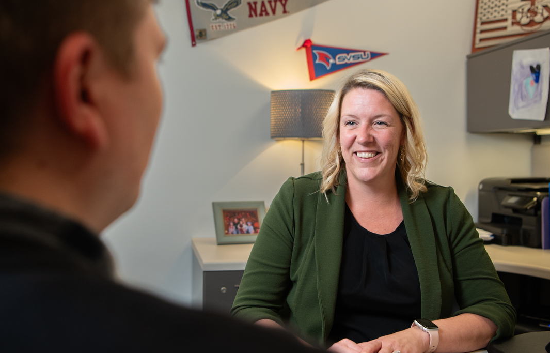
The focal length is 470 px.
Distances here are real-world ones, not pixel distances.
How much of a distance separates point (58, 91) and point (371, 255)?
3.90 ft

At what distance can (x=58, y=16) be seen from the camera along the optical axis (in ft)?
0.92

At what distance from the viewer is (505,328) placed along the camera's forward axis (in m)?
1.19

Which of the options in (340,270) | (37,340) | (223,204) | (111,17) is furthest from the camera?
(223,204)

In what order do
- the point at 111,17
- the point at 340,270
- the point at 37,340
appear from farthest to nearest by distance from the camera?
the point at 340,270 > the point at 111,17 > the point at 37,340

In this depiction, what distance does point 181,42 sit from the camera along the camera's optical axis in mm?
2569

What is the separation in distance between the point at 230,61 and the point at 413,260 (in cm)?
167

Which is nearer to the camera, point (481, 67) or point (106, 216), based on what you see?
point (106, 216)

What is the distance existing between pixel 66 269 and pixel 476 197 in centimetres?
306

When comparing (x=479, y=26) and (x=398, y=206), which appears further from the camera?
(x=479, y=26)

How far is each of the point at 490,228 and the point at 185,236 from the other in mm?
1651

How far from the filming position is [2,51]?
0.86ft

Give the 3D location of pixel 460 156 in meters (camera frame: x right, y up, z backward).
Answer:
(1.14, 0.13, -2.96)

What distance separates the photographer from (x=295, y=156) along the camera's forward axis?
8.99 feet

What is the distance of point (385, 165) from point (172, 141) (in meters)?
1.44

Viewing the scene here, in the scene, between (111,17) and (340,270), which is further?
(340,270)

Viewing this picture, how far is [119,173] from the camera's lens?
1.14ft

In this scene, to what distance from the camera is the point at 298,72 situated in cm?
271

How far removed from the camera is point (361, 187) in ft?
4.88

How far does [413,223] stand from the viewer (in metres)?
1.38

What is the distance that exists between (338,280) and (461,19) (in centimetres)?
227

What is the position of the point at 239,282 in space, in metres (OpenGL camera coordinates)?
(-0.16, -0.46, -2.07)

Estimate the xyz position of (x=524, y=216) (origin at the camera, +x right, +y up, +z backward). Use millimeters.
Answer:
(1261, -202, -2463)
